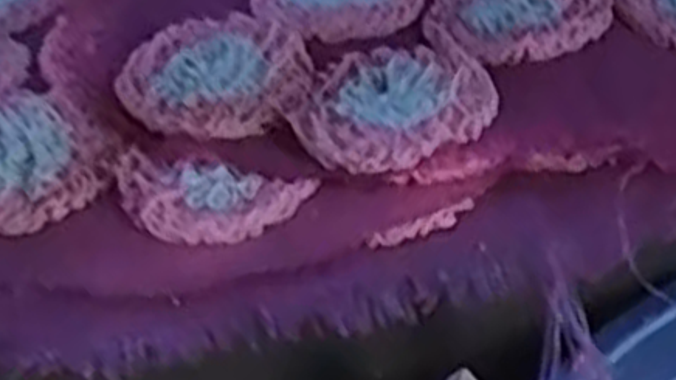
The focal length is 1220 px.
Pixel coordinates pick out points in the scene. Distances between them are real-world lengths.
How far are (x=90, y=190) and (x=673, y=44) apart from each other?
0.804 feet

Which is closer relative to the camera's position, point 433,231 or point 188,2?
point 433,231

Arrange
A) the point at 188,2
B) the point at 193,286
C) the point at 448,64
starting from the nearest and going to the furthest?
the point at 193,286, the point at 448,64, the point at 188,2

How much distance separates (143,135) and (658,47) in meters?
0.215

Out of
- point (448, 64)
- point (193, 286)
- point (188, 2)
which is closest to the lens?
point (193, 286)

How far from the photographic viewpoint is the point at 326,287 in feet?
1.415

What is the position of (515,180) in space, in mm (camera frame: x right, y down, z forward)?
(68, -4, 463)

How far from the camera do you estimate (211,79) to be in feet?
1.644

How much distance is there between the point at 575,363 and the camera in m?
0.456

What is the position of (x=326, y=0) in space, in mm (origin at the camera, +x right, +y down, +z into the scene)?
(-5, -84, 538)

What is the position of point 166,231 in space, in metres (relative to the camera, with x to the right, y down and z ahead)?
(-0.063, 0.015, 0.453)

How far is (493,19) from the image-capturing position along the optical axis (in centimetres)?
51.3

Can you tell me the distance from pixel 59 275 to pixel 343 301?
107 millimetres

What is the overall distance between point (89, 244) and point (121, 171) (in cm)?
3.0

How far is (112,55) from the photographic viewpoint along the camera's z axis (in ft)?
1.736

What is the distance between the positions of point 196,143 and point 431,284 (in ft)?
0.365

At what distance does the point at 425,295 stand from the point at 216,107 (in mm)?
126

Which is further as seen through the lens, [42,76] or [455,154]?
[42,76]

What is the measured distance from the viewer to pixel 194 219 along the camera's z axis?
456mm

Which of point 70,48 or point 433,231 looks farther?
point 70,48

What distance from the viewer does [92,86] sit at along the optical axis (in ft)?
1.702

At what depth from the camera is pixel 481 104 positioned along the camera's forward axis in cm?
46.8

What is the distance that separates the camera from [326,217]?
1.477 feet
